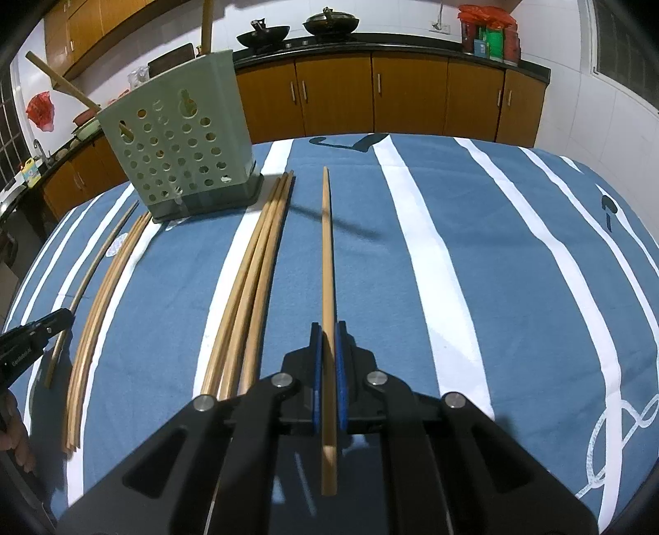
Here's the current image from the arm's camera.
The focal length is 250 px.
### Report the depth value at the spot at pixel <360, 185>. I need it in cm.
22.7 cm

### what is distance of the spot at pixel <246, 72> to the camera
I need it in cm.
94.4 cm

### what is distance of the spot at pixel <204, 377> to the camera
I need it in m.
0.120 m

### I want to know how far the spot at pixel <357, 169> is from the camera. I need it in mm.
249 mm

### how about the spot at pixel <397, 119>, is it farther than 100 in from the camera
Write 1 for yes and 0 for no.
0

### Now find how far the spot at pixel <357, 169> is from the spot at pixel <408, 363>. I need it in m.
0.200 m

